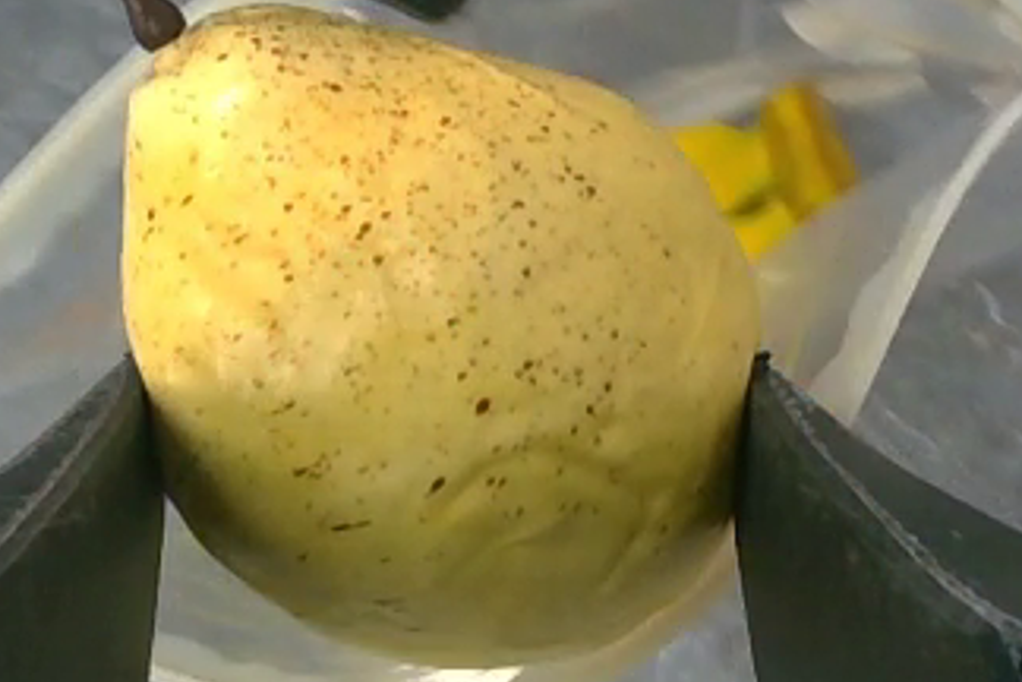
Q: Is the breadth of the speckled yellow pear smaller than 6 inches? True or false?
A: true
